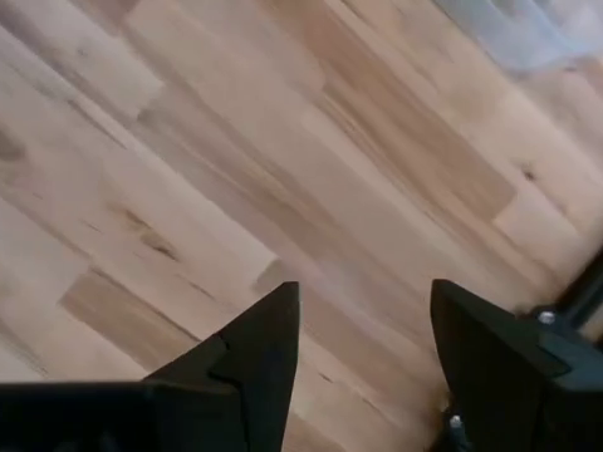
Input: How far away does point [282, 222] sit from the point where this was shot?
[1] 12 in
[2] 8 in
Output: 1
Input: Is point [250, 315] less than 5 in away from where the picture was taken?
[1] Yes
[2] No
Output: 1
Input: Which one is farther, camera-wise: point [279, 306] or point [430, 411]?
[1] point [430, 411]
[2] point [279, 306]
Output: 1
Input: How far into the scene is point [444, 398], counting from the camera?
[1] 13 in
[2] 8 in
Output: 1
